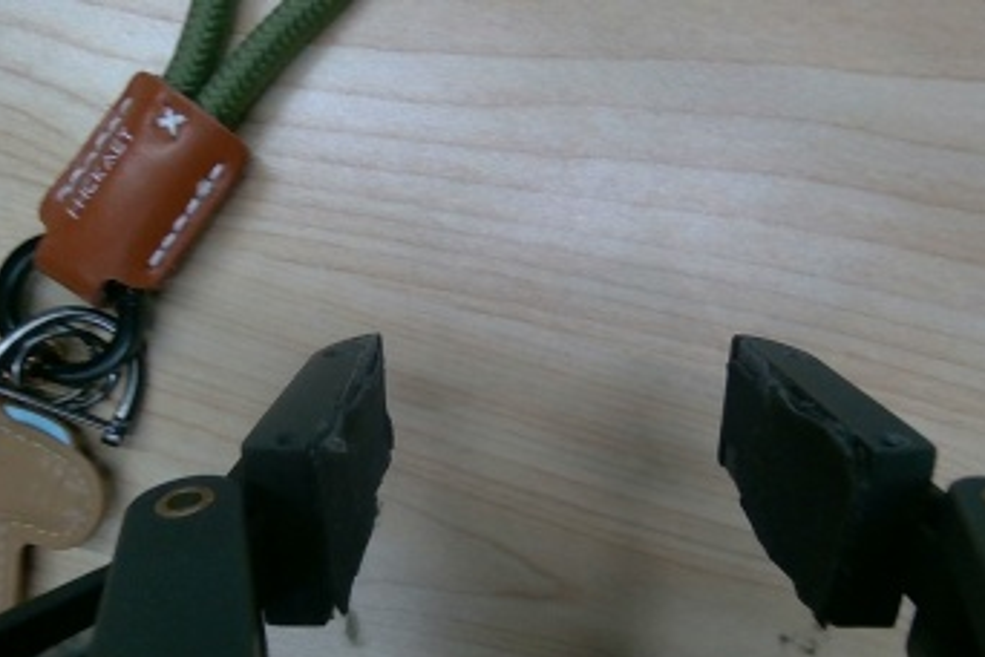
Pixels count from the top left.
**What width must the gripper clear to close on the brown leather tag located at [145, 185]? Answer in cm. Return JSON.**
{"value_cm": 2.4}

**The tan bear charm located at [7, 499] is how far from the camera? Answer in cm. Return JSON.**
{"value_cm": 11.4}

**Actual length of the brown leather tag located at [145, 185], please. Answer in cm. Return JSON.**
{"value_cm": 3.8}

